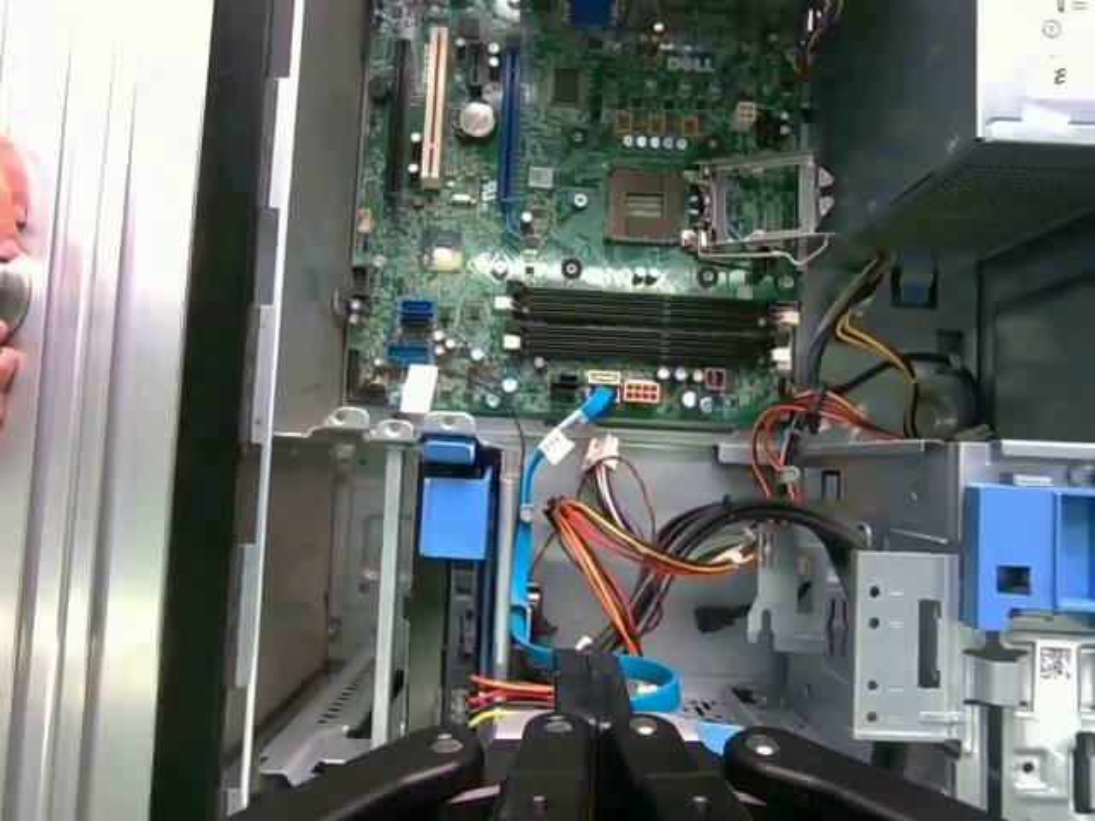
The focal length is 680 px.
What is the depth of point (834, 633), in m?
0.317
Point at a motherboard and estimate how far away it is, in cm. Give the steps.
Pixel: (587, 187)
Edges: (359, 192), (815, 216)
Apparent size = √((815 - 359)² + (216 - 192)²) = 457 px
Physical size ≈ 24.4 cm
Distance = focal length × physical size / apparent size = 680 × 24.4 / 457 = 36.3 cm
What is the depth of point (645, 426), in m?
0.372
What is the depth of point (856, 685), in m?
0.216
